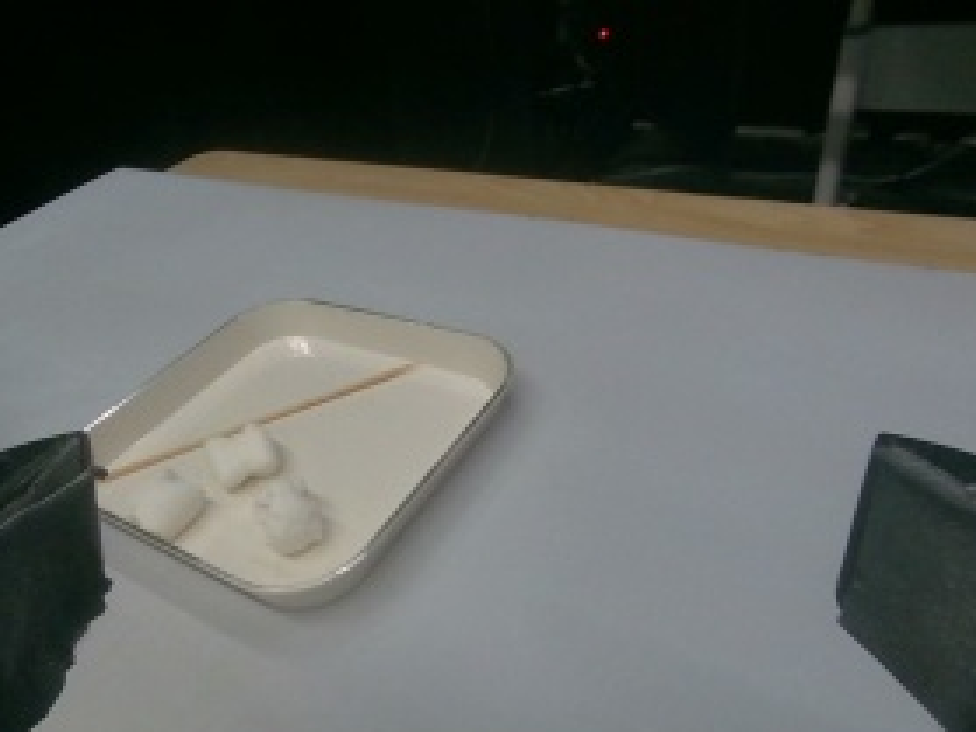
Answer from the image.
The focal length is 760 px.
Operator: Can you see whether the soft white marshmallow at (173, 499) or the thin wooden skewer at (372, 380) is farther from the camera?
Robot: Looks like the thin wooden skewer.
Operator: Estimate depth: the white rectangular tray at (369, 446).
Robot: Somewhere near 30.9 centimeters.
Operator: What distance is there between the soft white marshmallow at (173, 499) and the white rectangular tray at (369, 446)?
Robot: My estimate is 7.9 centimeters.
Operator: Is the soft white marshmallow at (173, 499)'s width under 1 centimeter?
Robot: no
